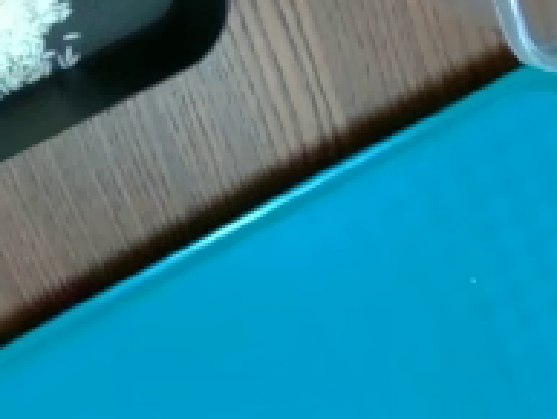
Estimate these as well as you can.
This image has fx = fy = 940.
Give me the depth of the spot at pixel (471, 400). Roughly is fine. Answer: 0.47 m
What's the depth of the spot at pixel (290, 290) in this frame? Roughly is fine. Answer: 0.42 m
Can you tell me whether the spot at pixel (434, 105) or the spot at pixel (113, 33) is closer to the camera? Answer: the spot at pixel (113, 33)
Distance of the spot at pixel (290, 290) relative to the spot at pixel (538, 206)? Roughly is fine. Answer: 0.12 m
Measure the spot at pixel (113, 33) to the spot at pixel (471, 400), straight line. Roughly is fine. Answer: 0.25 m
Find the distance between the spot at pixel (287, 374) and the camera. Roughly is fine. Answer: 0.44 m
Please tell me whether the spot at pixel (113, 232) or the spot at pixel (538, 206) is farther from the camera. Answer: the spot at pixel (538, 206)
